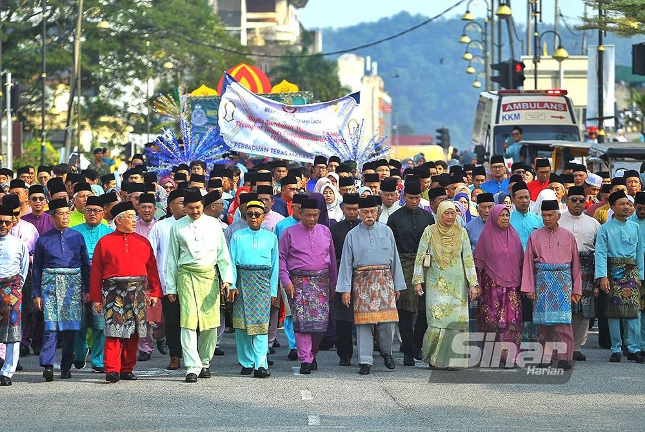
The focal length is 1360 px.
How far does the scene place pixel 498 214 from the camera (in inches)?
520

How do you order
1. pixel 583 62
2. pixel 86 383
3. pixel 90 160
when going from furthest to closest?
pixel 583 62 → pixel 90 160 → pixel 86 383

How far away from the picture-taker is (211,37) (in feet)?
220

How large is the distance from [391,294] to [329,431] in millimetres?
3661

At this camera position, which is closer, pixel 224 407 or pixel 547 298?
pixel 224 407

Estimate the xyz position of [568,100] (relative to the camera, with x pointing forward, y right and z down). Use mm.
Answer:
(32250, 5815, -2721)

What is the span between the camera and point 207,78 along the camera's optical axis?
6838cm

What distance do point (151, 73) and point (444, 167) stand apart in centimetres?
4185

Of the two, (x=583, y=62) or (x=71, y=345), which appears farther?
(x=583, y=62)

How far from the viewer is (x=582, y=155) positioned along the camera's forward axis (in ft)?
84.9

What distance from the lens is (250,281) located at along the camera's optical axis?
12.7 meters

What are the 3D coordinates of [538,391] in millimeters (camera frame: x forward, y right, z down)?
(11453, 1816, 1470)

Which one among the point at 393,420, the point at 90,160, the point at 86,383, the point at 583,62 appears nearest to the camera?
the point at 393,420

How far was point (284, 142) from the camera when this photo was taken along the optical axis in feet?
72.2

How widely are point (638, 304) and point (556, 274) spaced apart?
117cm

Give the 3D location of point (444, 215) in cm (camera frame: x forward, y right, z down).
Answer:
(1291, 116, -1)

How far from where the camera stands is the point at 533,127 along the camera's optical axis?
1266 inches

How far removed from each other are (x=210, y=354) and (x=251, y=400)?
5.34 feet

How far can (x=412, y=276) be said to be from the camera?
44.1 ft

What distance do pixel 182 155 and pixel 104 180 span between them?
405cm

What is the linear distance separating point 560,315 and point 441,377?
1511 millimetres

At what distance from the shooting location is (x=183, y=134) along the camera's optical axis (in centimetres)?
2189

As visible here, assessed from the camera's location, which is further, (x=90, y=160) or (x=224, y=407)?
(x=90, y=160)
